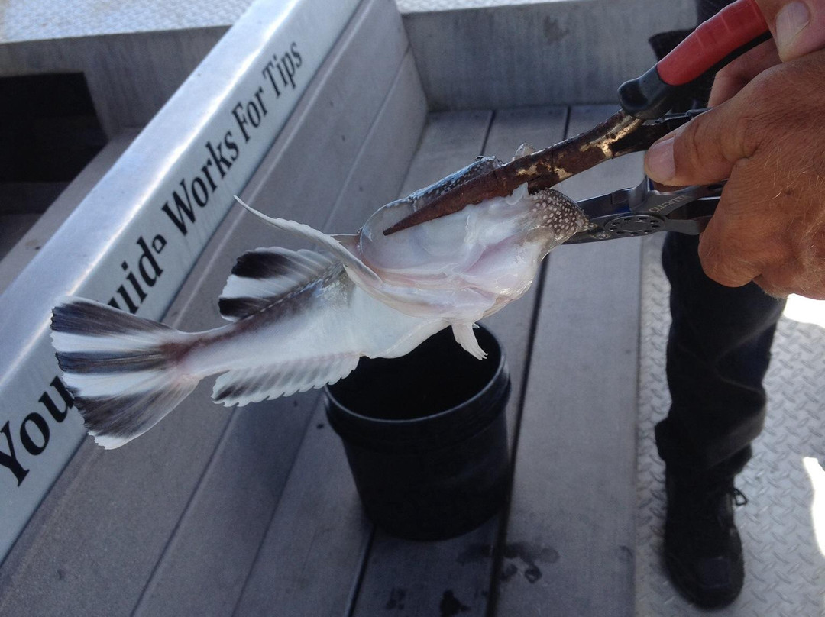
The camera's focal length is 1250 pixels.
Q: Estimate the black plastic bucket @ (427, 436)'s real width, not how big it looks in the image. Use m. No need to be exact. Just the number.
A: 0.2
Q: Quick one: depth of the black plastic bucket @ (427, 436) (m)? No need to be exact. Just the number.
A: 1.6
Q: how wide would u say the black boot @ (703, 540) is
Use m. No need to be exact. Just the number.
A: 0.1
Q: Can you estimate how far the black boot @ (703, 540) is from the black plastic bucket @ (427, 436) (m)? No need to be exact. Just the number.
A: 0.4
